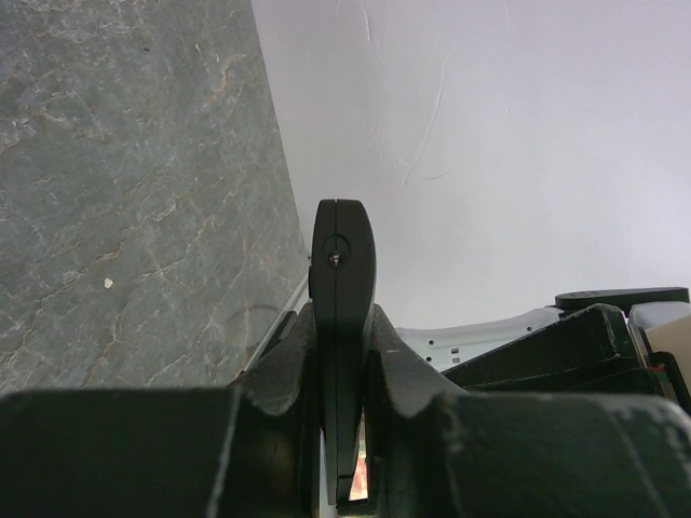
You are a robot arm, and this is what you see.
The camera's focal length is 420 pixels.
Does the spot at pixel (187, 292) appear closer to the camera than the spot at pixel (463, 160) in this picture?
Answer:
Yep.
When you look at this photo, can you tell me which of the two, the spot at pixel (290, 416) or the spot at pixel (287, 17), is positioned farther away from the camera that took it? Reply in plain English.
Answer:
That would be the spot at pixel (287, 17).
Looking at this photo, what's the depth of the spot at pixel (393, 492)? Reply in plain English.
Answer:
It's about 2.6 inches away.
